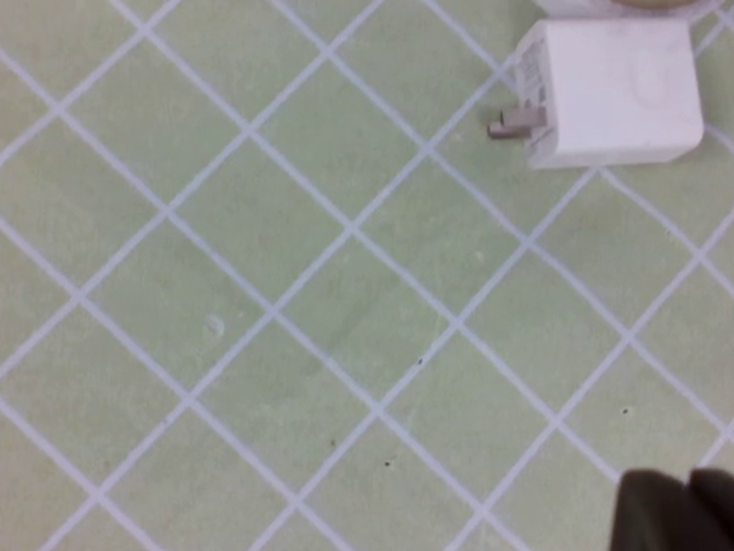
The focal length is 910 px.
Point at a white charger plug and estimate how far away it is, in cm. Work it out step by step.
Pixel: (604, 87)
Opposite edges: (519, 94), (699, 90)
Apparent size = √((699 − 519)² + (94 − 90)²) = 180 px
Real size ≈ 5.8 cm
Distance from the camera = focal length × real size / apparent size = 910 × 5.8 / 180 = 29.3 cm
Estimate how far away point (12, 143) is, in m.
0.297
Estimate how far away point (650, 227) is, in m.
0.329
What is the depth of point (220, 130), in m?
0.309
